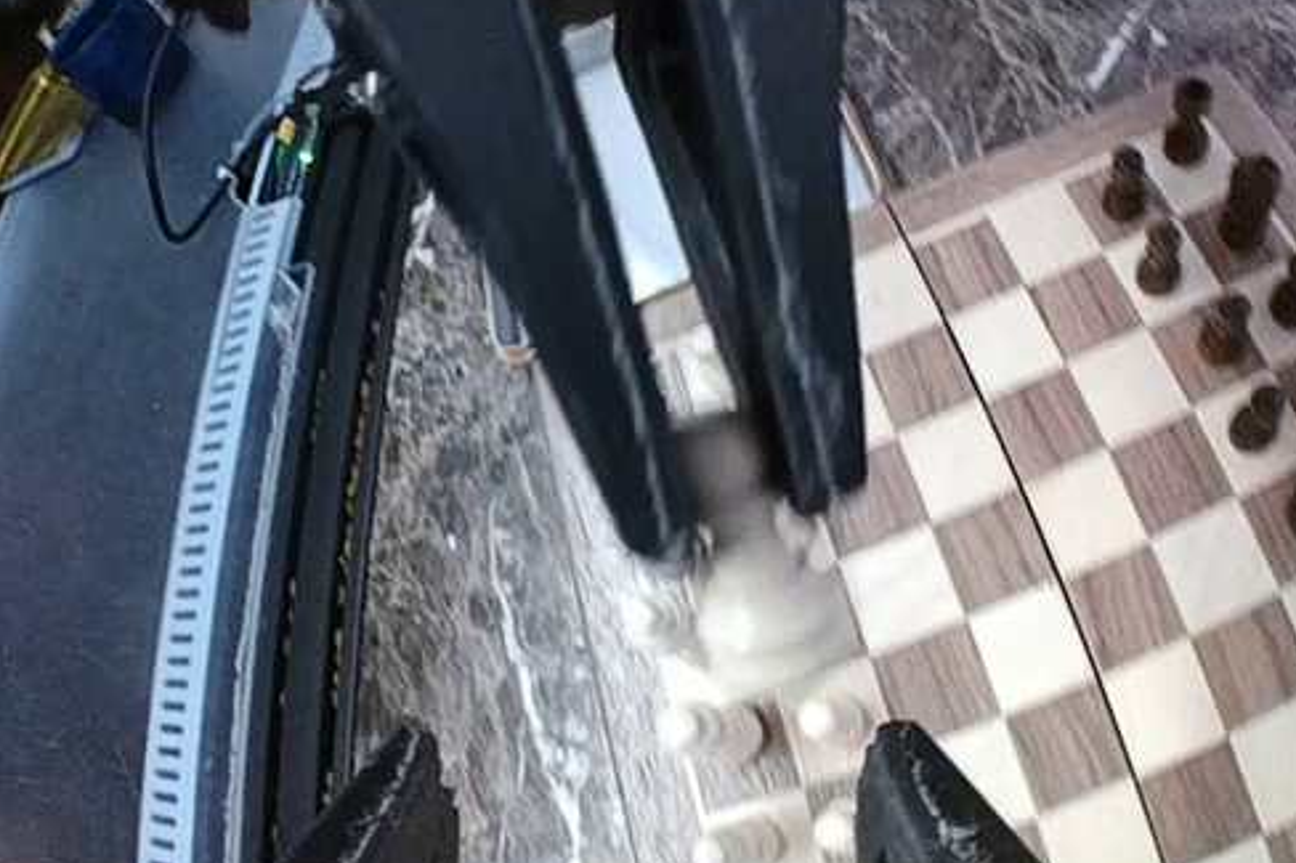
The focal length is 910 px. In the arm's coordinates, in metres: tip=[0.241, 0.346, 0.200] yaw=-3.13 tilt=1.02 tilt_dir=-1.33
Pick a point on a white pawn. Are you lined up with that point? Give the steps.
White pawn: pixel (744, 848)
Where the gripper would land if lowered vertically: (873, 779)
Gap right in the picture: about -0.034 m
Gap up in the picture: about -0.019 m
Picture right, in the arm's axes = (cos(yaw), sin(yaw)) = (cos(-3.13), sin(-3.13)) = (-1.000, -0.012)
Picture up, in the arm's axes = (-sin(yaw), cos(yaw)) = (0.012, -1.000)
Move = gap right * picture right + gap up * picture up = -0.034 * (-1.000, -0.012) + (-0.019) * (0.012, -1.000) = (0.034, 0.019) m
Goal = tip + move = (0.241, 0.346) + (0.034, 0.019) = (0.275, 0.365) m
Length of the move = sqrt(0.034^2 + 0.019^2) = 0.039 m
Lined up (within 0.02 m)? 0.039 >= 0.02, so no
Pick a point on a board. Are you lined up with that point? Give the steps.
Board: pixel (1087, 598)
Where the gripper would land if lowered vertically: (873, 779)
Gap right in the picture: about 0.069 m
Gap up in the picture: about 0.043 m
Picture right, in the arm's axes = (cos(yaw), sin(yaw)) = (cos(-3.13), sin(-3.13)) = (-1.000, -0.012)
Picture up, in the arm's axes = (-sin(yaw), cos(yaw)) = (0.012, -1.000)
Move = gap right * picture right + gap up * picture up = 0.069 * (-1.000, -0.012) + 0.043 * (0.012, -1.000) = (-0.068, -0.044) m
Goal = tip + move = (0.241, 0.346) + (-0.068, -0.044) = (0.173, 0.302) m
Length of the move = sqrt((-0.068)^2 + (-0.044)^2) = 0.081 m
Lined up (within 0.02 m)? 0.081 >= 0.02, so no
